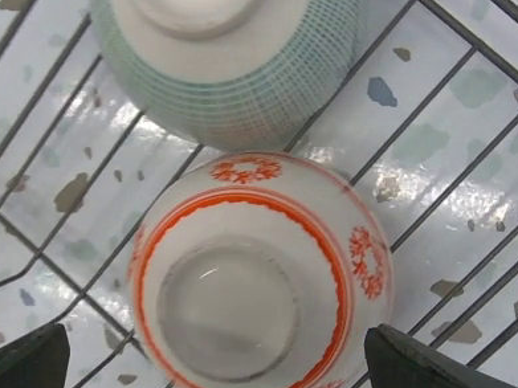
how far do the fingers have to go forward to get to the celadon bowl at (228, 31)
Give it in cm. 9.0 centimeters.
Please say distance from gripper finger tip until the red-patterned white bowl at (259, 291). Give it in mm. 18 millimeters.
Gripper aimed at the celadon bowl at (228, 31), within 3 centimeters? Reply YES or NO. NO.
